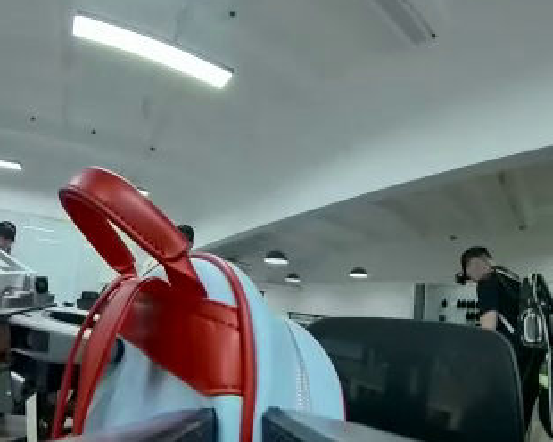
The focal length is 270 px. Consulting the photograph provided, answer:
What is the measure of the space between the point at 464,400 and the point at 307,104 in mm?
3371

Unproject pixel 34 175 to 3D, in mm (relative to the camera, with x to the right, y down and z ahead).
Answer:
(-4710, -1128, 4158)

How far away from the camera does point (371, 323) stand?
35.8cm

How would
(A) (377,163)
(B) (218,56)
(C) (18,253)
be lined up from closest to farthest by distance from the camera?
(A) (377,163) < (B) (218,56) < (C) (18,253)

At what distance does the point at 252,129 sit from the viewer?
394.9cm

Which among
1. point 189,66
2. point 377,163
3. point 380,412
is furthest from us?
point 377,163

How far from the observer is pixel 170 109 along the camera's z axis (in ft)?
11.61

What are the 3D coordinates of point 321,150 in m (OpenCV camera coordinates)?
(0.483, -0.748, 2.880)

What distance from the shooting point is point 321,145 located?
288.8cm

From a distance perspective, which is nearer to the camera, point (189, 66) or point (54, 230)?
point (189, 66)

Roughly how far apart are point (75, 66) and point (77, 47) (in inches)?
13.29

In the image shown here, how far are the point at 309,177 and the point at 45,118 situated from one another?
4.11 m

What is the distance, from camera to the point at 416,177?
6.457 feet

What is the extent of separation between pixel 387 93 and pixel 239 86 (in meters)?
1.70

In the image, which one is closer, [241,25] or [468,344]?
[468,344]

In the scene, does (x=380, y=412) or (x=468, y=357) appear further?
(x=380, y=412)

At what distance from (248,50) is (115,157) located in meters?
3.41

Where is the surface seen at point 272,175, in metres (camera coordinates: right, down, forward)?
(-0.053, -0.592, 3.525)

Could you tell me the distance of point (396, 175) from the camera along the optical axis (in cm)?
210.6

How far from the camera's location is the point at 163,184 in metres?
5.51

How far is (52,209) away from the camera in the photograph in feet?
14.03

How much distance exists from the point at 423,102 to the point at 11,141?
6.25 meters

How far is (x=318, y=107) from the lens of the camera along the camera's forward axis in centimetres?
304.6
